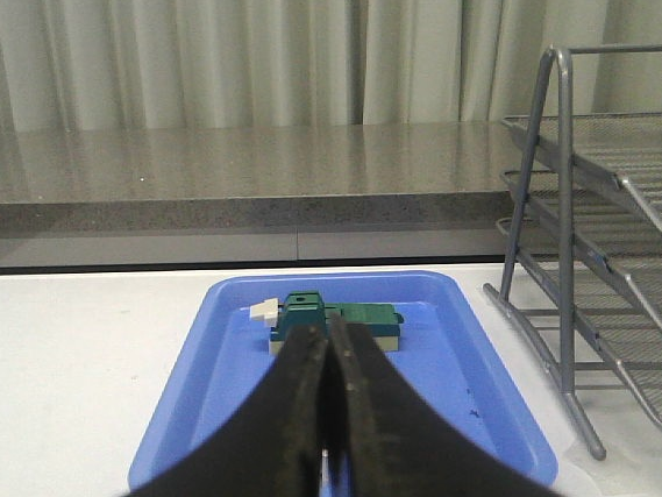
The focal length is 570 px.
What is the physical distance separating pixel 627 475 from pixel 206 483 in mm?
405

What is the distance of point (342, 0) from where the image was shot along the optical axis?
1.100 metres

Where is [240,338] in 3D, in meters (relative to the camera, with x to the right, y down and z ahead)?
(-0.089, 0.088, 0.564)

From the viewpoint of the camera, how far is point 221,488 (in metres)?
0.066

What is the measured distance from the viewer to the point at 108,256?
73.3 cm

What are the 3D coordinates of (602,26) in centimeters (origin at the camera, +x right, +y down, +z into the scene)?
(53.4, -43.8, 112.4)

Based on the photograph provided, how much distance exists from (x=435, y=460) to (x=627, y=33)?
1329mm

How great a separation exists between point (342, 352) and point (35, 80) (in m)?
1.315

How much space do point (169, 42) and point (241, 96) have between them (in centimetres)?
17.8

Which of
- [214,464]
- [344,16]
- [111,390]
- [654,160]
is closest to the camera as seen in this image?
[214,464]

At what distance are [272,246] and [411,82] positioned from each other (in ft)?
1.960

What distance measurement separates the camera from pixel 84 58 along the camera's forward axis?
3.814 ft

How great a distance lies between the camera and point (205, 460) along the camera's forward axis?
72 millimetres

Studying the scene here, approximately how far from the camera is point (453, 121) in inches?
47.25

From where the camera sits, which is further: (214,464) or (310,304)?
(310,304)

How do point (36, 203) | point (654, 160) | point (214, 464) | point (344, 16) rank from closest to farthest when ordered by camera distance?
point (214, 464), point (654, 160), point (36, 203), point (344, 16)

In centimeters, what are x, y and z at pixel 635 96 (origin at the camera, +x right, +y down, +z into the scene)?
(63.9, -32.0, 120.2)

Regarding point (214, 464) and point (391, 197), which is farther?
point (391, 197)

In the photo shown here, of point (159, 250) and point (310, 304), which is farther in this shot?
point (159, 250)

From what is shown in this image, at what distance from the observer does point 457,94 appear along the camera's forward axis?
1.182 meters

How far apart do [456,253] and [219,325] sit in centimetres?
33.5

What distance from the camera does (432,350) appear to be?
0.532 metres

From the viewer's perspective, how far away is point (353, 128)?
1.165 metres
